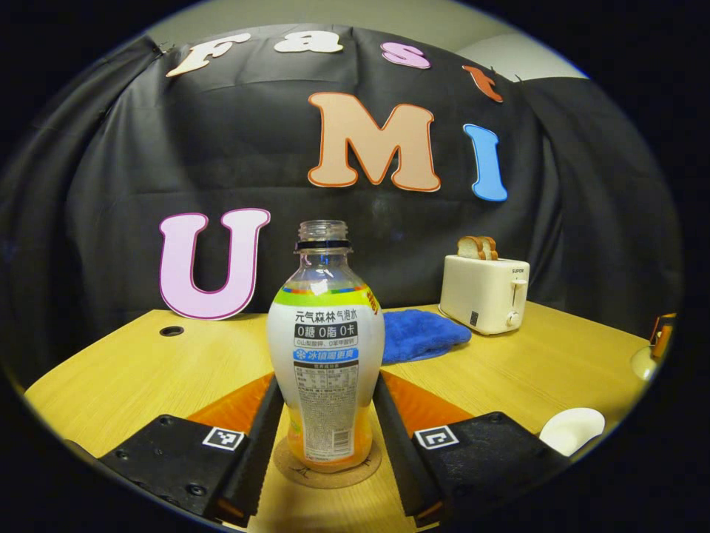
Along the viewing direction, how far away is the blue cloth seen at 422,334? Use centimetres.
34.9
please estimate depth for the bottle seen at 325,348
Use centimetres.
9.0
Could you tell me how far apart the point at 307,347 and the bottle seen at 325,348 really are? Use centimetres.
0.8
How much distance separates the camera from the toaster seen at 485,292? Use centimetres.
38.7
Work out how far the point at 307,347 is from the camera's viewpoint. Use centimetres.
9.1
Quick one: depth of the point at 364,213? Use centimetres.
56.0
